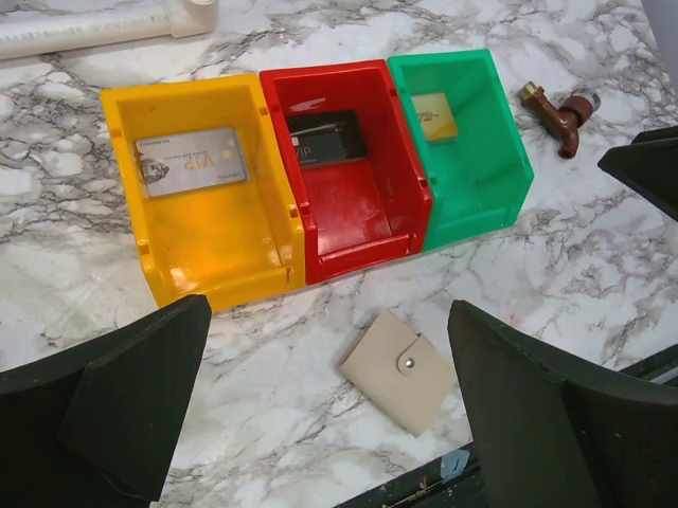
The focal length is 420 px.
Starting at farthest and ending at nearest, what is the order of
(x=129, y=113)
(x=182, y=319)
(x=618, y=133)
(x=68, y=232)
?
(x=618, y=133) → (x=68, y=232) → (x=129, y=113) → (x=182, y=319)

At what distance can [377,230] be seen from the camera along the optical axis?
16.91 inches

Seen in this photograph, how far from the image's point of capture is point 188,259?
0.370 meters

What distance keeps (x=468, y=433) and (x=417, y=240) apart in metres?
0.210

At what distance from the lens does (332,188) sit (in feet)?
1.383

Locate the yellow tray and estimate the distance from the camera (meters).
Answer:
(201,265), 0.373 meters

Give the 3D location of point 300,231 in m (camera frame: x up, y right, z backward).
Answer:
(0.022, -0.033, -0.326)

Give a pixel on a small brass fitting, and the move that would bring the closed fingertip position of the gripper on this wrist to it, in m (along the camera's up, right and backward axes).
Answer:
[558, 114], offset (0.198, 0.276, -0.362)

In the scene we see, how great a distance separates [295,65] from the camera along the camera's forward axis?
0.438m

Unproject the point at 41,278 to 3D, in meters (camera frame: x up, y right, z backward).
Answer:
(-0.016, -0.245, -0.336)

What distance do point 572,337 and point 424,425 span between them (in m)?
0.223

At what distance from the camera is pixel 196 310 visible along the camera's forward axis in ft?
0.455

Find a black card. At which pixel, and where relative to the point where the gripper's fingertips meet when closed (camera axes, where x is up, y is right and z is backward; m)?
(326, 135), offset (0.143, -0.009, -0.269)

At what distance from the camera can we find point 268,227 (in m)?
0.396

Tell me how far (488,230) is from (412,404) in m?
0.196

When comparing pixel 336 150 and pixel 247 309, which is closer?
pixel 247 309

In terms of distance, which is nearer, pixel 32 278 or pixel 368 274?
pixel 32 278

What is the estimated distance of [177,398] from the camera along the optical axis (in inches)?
4.86

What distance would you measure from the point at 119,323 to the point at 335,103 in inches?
11.12

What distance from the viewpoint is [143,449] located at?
103mm
